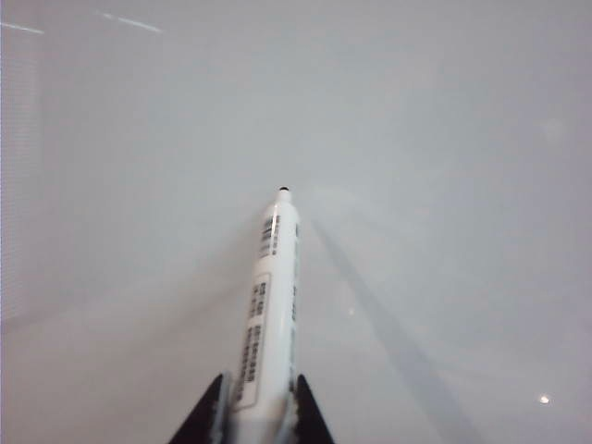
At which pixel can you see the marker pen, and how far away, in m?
[275,305], 0.123 m

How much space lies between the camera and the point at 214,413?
0.273ft
